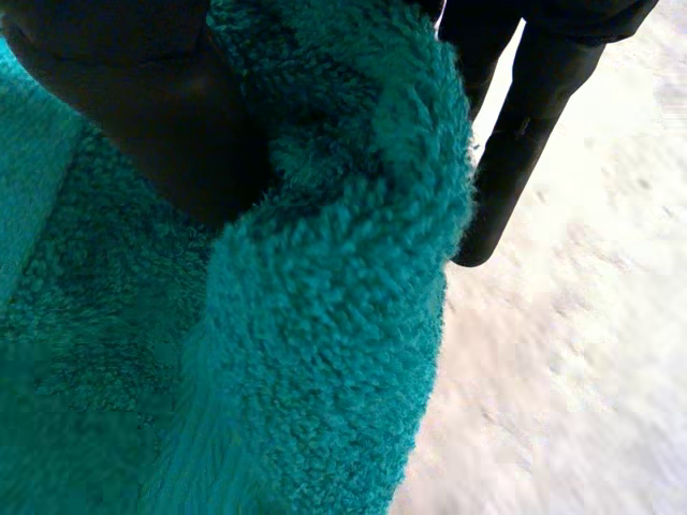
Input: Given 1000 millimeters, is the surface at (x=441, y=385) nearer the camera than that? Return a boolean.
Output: True
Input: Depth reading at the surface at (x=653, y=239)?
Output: About 601 millimeters
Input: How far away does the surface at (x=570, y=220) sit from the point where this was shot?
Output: About 584 millimeters
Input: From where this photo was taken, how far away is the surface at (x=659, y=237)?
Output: About 605 millimeters
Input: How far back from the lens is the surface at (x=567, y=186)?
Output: About 599 millimeters
